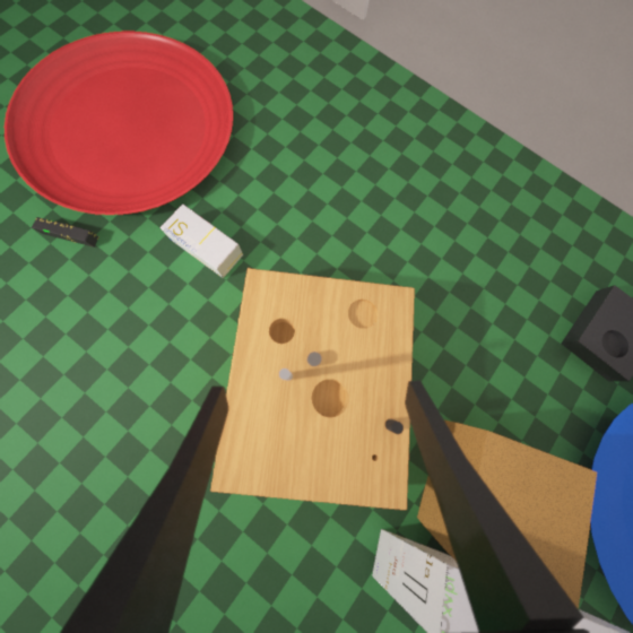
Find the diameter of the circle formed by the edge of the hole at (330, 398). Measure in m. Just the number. 0.028
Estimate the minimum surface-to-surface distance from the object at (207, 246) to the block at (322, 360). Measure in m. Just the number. 0.032
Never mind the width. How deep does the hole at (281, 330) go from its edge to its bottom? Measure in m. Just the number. 0.017
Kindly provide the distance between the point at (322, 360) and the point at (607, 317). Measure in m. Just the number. 0.279
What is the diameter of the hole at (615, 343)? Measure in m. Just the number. 0.026
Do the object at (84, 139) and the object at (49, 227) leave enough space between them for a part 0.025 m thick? No.
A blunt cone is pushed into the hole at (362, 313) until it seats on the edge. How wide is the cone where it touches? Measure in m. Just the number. 0.024
